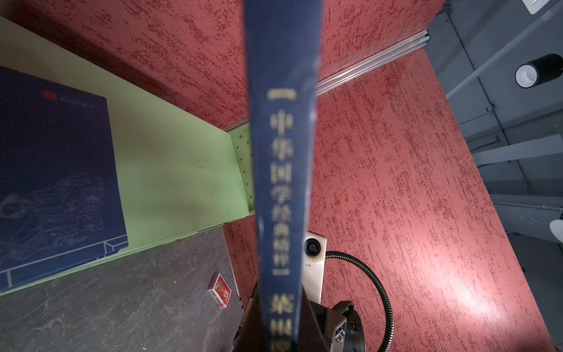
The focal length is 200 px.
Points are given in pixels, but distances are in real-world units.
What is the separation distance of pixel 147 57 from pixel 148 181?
333 mm

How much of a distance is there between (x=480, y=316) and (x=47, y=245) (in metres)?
1.022

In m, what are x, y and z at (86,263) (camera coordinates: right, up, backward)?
(-0.144, -0.061, -0.147)

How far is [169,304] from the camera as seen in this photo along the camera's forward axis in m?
0.505

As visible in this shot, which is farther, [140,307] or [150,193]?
[140,307]

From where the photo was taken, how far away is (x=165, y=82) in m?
0.511

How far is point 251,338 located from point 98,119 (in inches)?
8.29

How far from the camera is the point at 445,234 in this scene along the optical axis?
2.191ft

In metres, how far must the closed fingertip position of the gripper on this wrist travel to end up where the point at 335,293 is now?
0.792

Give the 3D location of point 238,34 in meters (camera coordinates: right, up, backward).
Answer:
(-0.090, 0.293, -0.441)

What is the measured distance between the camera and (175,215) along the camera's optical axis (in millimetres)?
259

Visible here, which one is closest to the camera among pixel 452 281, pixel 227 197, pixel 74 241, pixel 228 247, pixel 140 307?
pixel 74 241

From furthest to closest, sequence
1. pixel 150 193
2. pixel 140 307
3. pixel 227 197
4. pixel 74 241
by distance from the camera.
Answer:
pixel 140 307 → pixel 227 197 → pixel 150 193 → pixel 74 241

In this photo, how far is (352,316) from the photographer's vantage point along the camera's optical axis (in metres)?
0.286

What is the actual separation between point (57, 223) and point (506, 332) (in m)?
1.078

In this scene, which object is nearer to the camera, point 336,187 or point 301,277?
point 301,277

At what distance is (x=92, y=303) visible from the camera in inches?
14.45

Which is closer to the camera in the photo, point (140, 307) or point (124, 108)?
point (124, 108)

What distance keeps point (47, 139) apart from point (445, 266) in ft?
3.106

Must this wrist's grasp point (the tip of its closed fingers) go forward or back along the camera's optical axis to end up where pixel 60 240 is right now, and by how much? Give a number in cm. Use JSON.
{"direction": "forward", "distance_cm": 4.2}

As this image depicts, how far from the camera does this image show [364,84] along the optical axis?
76.0cm

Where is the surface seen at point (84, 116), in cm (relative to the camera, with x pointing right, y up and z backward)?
(-16.3, 4.6, -16.5)

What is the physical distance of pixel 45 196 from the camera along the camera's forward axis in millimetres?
135

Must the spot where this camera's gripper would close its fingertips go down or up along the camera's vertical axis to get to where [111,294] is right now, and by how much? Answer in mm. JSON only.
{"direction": "down", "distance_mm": 175}

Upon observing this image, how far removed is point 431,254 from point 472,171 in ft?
0.950

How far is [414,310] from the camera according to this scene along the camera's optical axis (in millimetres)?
685

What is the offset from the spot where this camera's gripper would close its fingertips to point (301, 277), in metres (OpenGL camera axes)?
(0.006, 0.027, 0.044)
